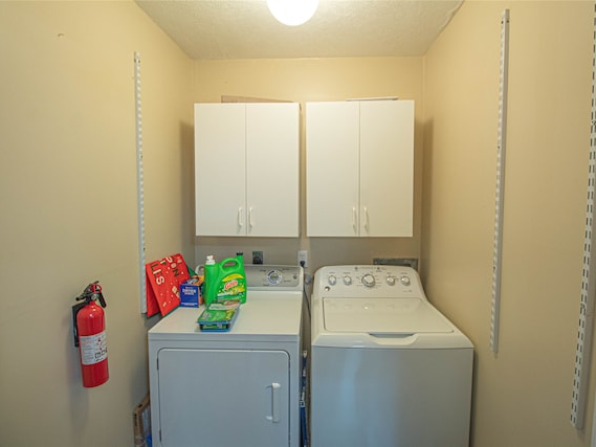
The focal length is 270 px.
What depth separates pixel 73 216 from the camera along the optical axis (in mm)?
1005

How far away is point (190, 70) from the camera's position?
6.12 ft

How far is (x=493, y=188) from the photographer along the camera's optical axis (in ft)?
3.44

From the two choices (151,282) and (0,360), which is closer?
(0,360)

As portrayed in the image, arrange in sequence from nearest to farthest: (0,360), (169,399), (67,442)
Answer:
(0,360) → (67,442) → (169,399)

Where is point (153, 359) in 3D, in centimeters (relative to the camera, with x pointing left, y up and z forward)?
(68, -64, 126)

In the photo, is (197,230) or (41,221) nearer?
(41,221)

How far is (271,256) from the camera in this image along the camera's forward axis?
1956mm

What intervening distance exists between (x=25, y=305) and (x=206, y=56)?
1736mm

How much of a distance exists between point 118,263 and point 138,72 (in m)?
0.93

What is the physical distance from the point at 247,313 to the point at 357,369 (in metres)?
0.63

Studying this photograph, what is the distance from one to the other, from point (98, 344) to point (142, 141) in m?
0.94

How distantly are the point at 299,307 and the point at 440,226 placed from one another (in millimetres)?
971

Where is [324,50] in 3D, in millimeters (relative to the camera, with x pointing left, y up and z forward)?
(-175, 1135, 1744)

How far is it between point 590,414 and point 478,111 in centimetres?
110

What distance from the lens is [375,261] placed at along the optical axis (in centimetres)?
191

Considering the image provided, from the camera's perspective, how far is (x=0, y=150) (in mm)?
777

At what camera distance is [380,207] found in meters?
1.59

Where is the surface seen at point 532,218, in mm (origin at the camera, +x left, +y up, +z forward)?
(-771, 17, 856)

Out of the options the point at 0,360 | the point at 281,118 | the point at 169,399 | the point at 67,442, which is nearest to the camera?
the point at 0,360

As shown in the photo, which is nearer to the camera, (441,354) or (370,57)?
(441,354)

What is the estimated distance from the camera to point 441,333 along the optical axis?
120cm

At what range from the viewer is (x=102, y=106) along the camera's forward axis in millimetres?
1121
